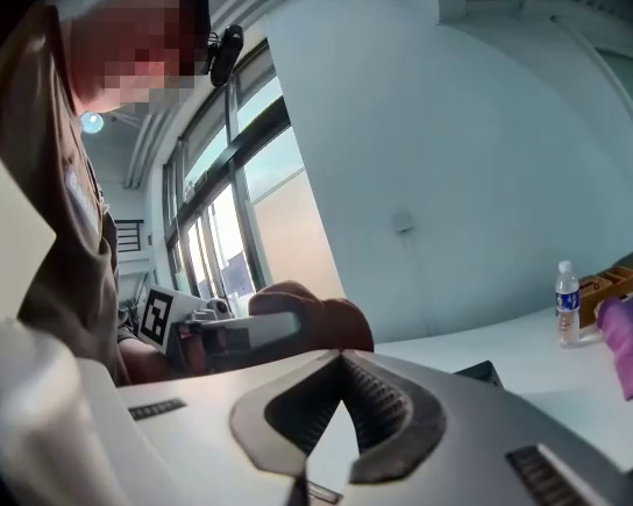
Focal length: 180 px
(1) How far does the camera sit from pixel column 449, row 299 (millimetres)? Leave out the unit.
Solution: 614
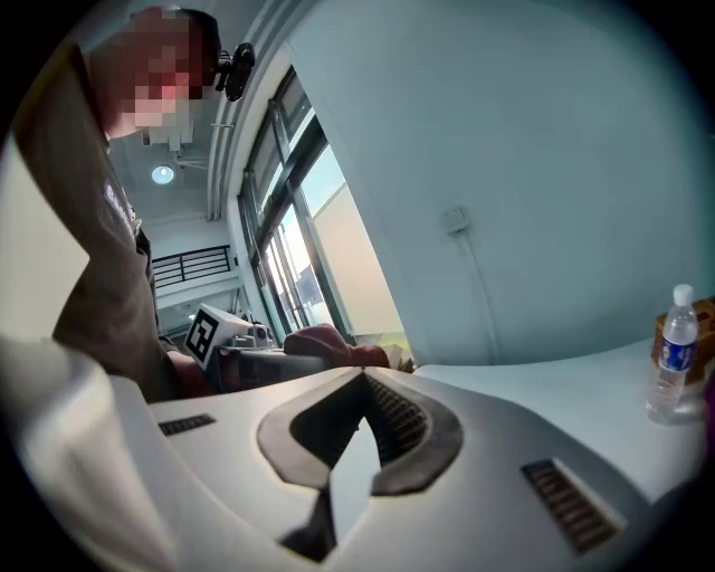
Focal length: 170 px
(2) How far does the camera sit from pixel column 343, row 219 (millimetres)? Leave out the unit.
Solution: 1319
